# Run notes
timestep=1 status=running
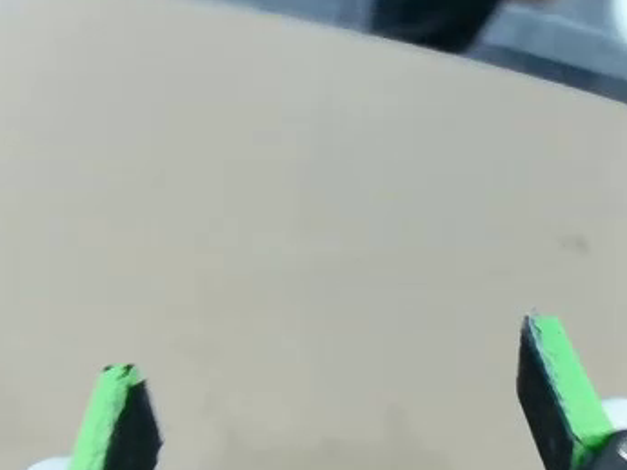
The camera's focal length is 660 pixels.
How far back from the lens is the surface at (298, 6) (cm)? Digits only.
165.2
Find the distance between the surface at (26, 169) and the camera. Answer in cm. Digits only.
43.6
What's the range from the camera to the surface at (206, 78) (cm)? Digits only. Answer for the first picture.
47.7
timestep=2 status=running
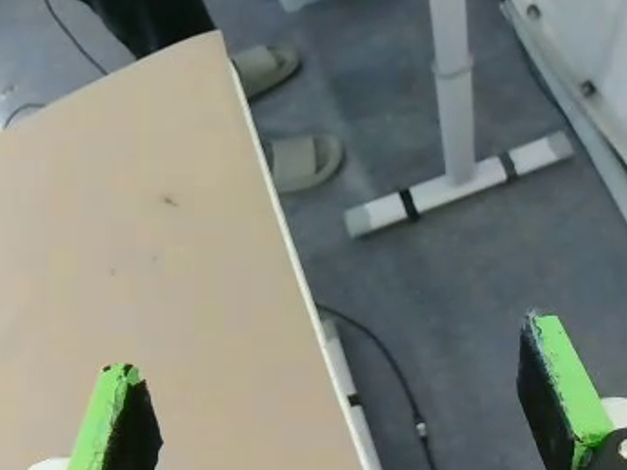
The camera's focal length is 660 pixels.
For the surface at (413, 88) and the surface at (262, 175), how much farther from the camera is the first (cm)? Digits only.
112.1
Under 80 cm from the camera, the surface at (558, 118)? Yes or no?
No.
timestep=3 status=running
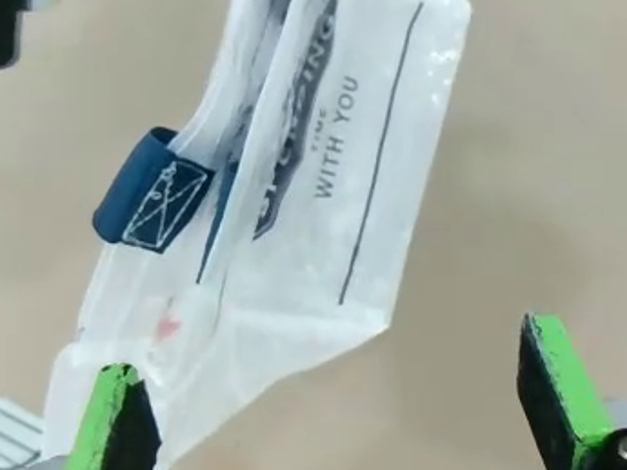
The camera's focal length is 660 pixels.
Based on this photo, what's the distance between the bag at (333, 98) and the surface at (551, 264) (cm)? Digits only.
19.6
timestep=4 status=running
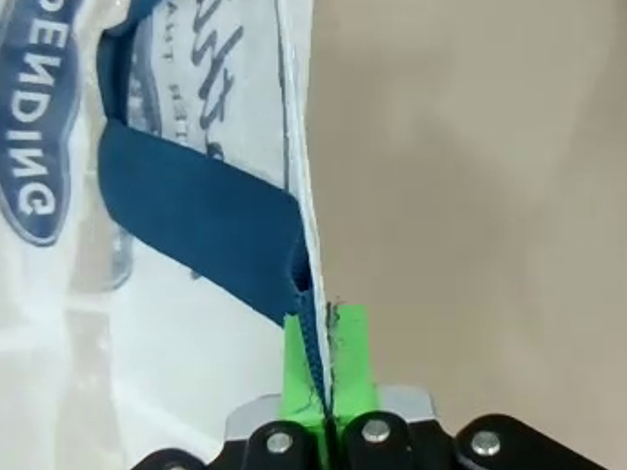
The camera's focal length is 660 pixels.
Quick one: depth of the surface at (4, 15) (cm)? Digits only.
21.1
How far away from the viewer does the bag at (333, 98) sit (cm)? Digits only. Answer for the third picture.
46.8
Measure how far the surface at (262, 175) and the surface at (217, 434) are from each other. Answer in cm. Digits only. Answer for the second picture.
18.4
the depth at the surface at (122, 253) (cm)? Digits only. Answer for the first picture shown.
42.3
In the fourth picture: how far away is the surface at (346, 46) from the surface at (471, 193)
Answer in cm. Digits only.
9.6
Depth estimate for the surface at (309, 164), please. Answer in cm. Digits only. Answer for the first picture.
46.1
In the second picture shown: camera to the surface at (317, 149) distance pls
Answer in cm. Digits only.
156.6
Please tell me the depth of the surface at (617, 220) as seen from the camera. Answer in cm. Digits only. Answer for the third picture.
42.7
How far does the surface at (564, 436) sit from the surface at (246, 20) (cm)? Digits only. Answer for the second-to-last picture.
16.9
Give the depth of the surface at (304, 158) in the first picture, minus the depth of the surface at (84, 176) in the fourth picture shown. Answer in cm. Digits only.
20.9
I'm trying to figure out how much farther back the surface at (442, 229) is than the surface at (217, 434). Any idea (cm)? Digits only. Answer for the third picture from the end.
102.7
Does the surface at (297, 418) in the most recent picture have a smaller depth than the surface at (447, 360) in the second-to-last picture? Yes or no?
Yes.
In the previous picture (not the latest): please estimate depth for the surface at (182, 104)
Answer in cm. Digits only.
49.7
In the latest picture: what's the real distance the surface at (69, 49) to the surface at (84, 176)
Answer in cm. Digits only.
5.1
